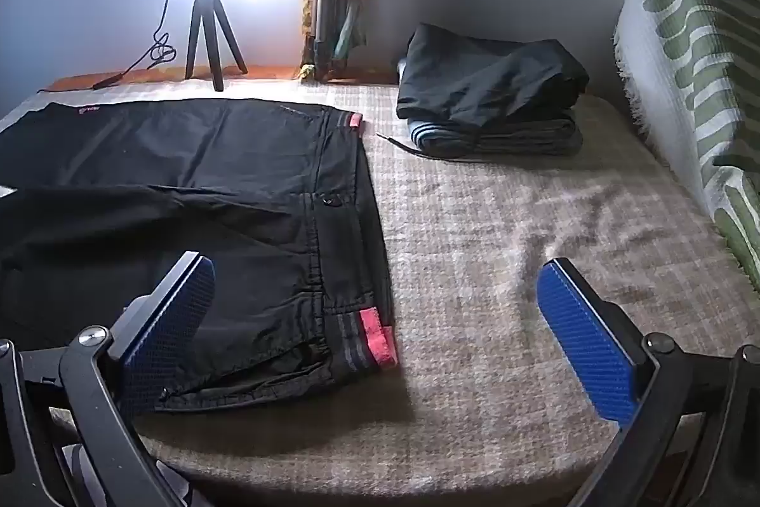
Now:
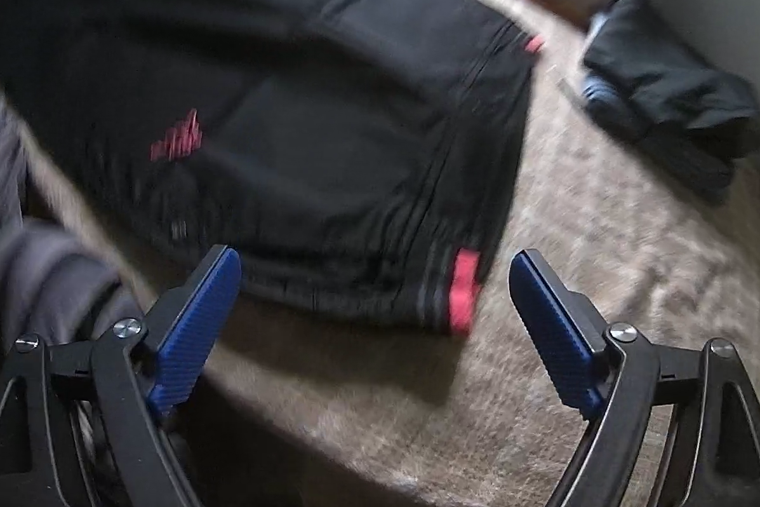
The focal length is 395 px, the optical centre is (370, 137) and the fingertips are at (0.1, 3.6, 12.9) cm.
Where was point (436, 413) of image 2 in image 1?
[411, 426]
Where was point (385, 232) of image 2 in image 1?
[301, 325]
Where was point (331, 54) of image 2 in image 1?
[199, 213]
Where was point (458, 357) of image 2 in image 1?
[403, 381]
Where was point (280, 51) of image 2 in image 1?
[161, 226]
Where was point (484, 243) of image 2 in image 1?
[376, 297]
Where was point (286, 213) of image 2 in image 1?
[226, 345]
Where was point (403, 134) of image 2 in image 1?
[279, 248]
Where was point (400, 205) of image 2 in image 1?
[302, 301]
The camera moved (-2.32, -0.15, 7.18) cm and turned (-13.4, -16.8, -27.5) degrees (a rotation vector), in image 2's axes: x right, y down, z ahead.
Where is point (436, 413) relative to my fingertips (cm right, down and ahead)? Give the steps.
Match in image 1: (411, 426)
Lens distortion: too large to triangulate
Estimated depth ≈ 17.3 cm
Right of the camera ≈ 3.6 cm
Down from the camera ≈ 14.9 cm
From the fingertips = (right, down, depth) − fingertips = (3.6, 14.9, 17.3) − (0.1, 3.6, 12.9) = (3.5, 11.3, 4.4) cm
Between the fingers? no
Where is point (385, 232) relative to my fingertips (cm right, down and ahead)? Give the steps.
Match in image 1: (301, 325)
Lens distortion: too large to triangulate
Estimated depth ≈ 22.8 cm
Right of the camera = (x − centre x) × depth ÷ focal length = (385 − 370) × 22.8 ÷ 395 = 0.9 cm
Down from the camera = (y − centre y) × depth ÷ focal length = (232 − 137) × 22.8 ÷ 395 = 5.5 cm
From the fingertips = (right, down, depth) − fingertips = (0.9, 5.5, 22.8) − (0.1, 3.6, 12.9) = (0.8, 1.9, 9.9) cm
Between the fingers? no
